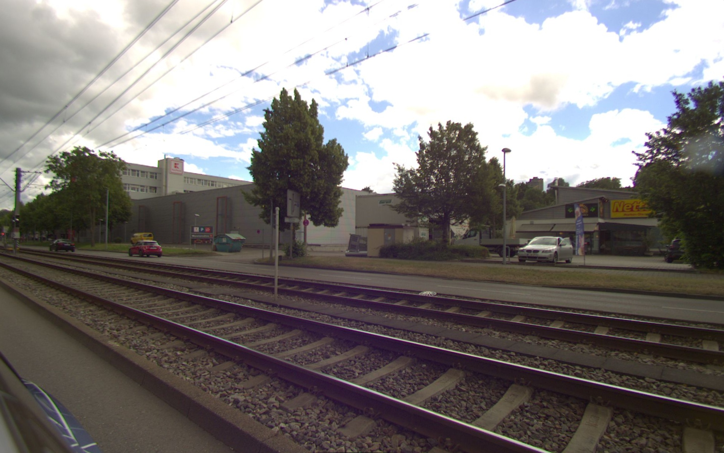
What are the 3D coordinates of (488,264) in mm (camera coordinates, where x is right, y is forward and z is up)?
(7180, 20443, -2088)

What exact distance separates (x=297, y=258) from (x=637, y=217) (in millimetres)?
35943

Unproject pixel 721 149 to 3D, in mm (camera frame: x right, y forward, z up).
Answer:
(15598, 16091, 3137)

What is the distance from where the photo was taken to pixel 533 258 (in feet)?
63.7

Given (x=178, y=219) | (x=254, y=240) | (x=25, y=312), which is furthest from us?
(x=178, y=219)

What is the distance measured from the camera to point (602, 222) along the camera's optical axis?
40.1 metres

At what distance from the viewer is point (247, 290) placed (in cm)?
1057

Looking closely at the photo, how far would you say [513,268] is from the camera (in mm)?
17098

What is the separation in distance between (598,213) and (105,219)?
2652 inches

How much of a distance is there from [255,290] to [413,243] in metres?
20.7

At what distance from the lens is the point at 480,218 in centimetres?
2410

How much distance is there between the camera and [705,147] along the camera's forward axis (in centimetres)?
1522

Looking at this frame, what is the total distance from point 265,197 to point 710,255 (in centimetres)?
2422

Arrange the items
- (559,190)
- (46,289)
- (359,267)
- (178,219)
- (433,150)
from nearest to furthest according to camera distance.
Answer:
(46,289)
(359,267)
(433,150)
(559,190)
(178,219)

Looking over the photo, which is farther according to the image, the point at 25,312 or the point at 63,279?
the point at 63,279

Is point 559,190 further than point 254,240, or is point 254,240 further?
point 254,240

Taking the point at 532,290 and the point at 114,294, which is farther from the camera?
the point at 532,290

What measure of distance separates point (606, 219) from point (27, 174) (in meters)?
57.4

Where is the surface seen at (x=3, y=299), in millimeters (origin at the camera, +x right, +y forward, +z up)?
(-8985, 9581, -1829)

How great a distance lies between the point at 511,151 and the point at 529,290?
9806mm

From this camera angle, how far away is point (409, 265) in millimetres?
20297

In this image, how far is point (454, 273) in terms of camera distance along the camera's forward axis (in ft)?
56.4

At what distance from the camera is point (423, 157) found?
24.0 metres
